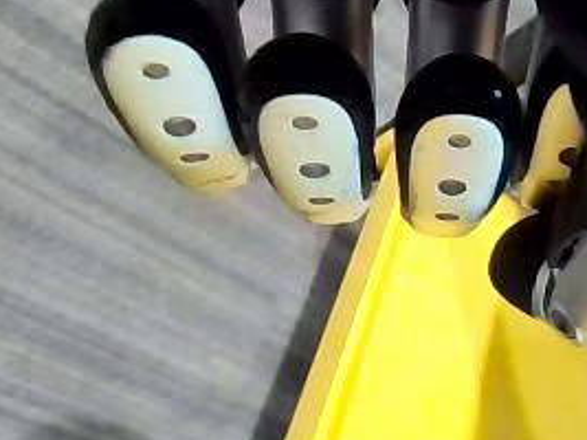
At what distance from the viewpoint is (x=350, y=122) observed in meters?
0.101

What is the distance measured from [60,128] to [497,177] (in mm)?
615

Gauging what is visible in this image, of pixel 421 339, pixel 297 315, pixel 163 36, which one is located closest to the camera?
pixel 163 36

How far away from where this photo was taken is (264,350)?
0.674 meters

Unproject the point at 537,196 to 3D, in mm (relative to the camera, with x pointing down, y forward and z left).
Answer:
(-4, 99, -38)

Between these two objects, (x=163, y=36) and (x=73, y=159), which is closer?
(x=163, y=36)

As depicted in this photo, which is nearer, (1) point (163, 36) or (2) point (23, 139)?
(1) point (163, 36)

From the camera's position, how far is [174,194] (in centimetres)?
68.6

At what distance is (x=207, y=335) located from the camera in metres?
0.655

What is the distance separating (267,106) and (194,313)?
1.875 feet

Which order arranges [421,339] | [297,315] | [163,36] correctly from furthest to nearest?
1. [297,315]
2. [421,339]
3. [163,36]

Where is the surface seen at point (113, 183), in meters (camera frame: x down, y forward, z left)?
(-0.032, 0.665, 0.157)

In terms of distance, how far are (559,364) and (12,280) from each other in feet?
1.529

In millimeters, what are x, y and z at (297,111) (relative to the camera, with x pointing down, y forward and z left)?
(-16, 100, -1)

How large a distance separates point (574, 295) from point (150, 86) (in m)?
0.069

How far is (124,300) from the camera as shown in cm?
63.5

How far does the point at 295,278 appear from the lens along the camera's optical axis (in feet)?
2.337

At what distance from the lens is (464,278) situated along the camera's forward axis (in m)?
0.543

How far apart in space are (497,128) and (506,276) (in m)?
0.043

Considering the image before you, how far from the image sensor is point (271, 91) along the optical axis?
3.93 inches

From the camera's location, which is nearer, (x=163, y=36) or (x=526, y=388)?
(x=163, y=36)

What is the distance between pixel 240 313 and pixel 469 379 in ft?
0.820

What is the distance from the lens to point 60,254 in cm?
62.7
